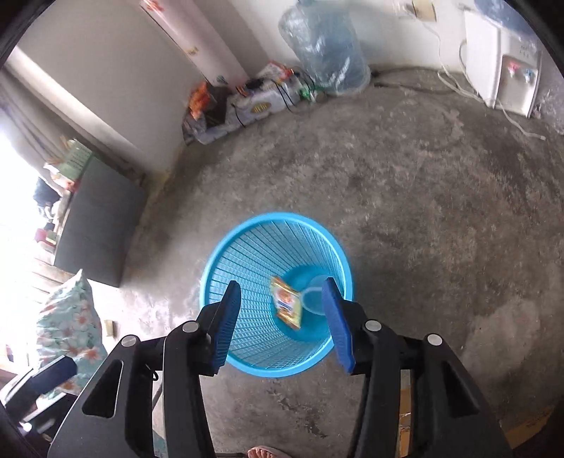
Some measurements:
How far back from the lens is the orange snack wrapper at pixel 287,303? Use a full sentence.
The orange snack wrapper at pixel 287,303 appears at a camera distance of 43.9 cm.

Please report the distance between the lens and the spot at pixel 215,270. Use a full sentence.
Looking through the camera, the spot at pixel 215,270 is about 36.4 cm away.

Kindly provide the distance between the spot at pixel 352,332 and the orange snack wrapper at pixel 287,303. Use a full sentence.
The distance separating the spot at pixel 352,332 and the orange snack wrapper at pixel 287,303 is roughly 37.9 cm.

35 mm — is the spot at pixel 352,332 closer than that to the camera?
nope

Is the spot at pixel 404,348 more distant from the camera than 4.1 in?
nope

